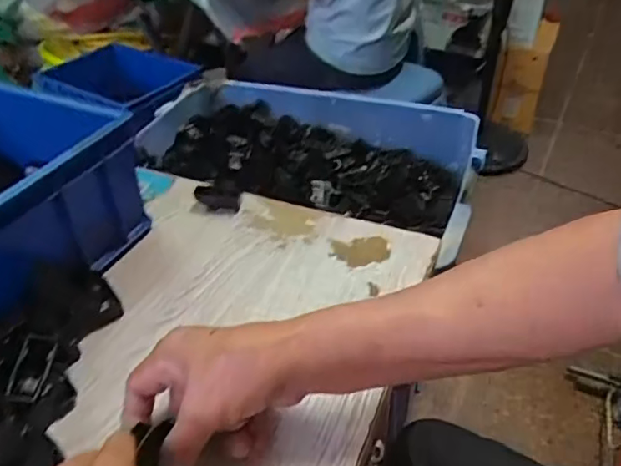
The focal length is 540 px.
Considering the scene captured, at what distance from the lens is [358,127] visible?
35.93 inches

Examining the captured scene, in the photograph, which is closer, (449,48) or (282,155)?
(282,155)

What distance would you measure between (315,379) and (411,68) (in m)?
1.356

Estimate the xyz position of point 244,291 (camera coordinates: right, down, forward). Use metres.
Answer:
(-0.061, 0.053, 0.496)

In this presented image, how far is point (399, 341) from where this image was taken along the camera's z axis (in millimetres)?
329

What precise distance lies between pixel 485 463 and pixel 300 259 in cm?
33.6

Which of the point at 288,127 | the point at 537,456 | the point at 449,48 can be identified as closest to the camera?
the point at 288,127

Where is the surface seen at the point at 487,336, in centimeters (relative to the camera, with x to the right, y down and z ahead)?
(10.7, 6.3, 32.2)

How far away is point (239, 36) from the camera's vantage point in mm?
1184

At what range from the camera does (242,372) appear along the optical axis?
0.327 metres

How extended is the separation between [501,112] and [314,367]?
220.2 centimetres

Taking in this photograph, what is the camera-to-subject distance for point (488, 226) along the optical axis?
1899mm

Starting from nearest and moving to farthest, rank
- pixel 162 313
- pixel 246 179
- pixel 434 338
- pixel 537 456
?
pixel 434 338, pixel 162 313, pixel 246 179, pixel 537 456

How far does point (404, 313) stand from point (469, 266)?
0.056m

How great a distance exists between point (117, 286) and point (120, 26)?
1.398 metres

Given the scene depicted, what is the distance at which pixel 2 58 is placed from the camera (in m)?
2.249

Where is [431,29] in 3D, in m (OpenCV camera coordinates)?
(0.447, -0.753, 1.981)

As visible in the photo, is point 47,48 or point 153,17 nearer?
point 153,17

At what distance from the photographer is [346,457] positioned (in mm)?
369

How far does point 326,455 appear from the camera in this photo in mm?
370

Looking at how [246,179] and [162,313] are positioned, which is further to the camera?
[246,179]

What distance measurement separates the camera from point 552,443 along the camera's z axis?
1.190 meters

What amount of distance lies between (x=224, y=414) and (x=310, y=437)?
8.2 centimetres
